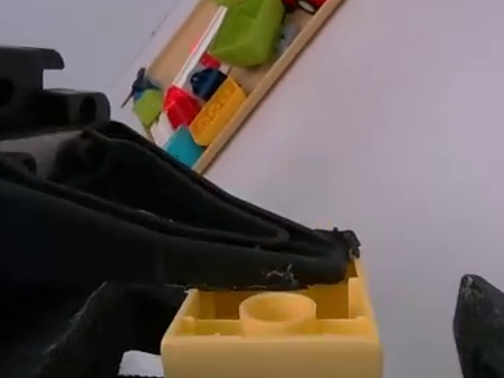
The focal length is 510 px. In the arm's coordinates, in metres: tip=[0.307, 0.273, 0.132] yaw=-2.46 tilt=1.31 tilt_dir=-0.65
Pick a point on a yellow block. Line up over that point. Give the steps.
Yellow block: pixel (273, 372)
Spot straight below the gripper: (288, 306)
Gap right in the image ≈ 0.009 m (as if seen from straight overhead; perspective puts the point's pixel left of the landing spot)
Gap up in the image ≈ -0.016 m
Image right, in the arm's axes = (cos(yaw), sin(yaw)) = (cos(-2.46), sin(-2.46)) = (-0.777, -0.630)
Image up, in the arm's axes = (-sin(yaw), cos(yaw)) = (0.630, -0.777)
Move = gap right × image right + gap up × image up = 0.009 × (-0.777, -0.630) + (-0.016) × (0.630, -0.777) = (-0.017, 0.007) m
Target = tip + move = (0.307, 0.273) + (-0.017, 0.007) = (0.290, 0.280) m
Length of the move = √((-0.017)² + 0.007²) = 0.018 m
Lined up before moving (within 0.02 m)? 0.018 < 0.02, so yes
